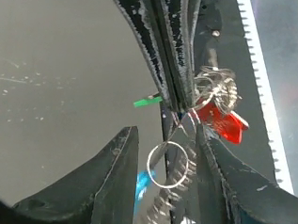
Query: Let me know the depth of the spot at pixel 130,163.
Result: 12 cm
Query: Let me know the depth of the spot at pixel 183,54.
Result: 13 cm
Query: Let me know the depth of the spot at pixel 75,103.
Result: 43 cm
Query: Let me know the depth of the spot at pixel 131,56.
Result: 45 cm
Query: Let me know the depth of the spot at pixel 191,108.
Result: 15 cm
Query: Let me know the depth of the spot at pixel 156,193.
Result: 39 cm
